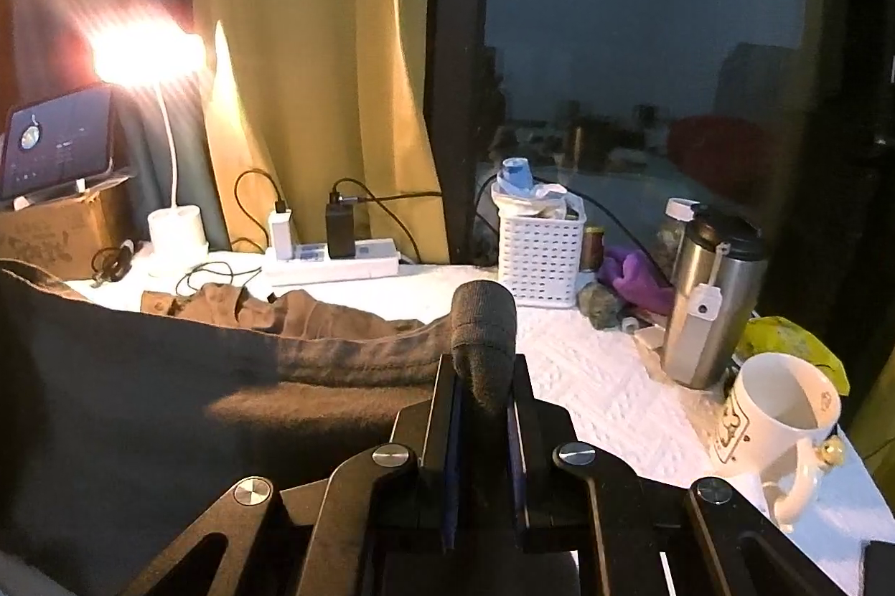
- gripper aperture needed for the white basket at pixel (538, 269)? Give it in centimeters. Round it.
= 9
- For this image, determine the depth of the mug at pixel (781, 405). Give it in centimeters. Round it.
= 31
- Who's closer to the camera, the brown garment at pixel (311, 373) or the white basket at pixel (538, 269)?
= brown garment
